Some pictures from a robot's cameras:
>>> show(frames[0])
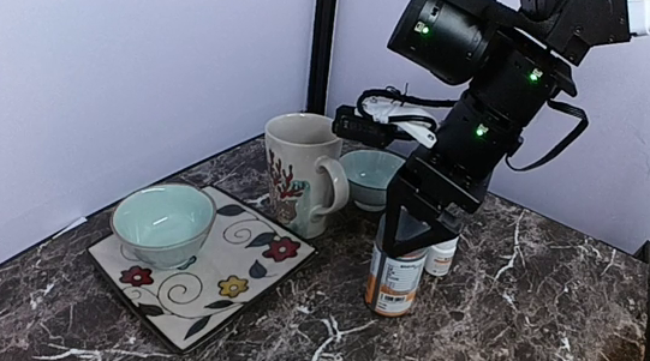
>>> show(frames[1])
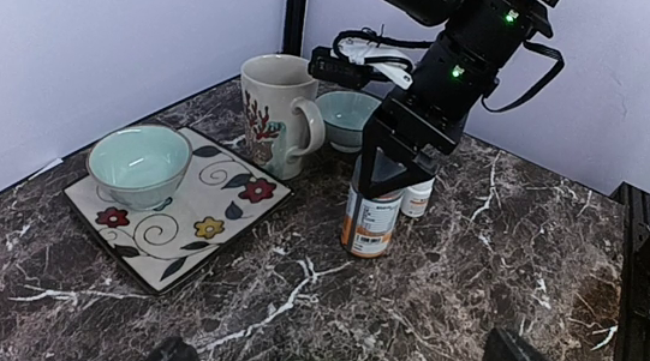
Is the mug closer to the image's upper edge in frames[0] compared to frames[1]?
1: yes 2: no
2
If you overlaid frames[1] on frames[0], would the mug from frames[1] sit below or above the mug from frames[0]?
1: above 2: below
1
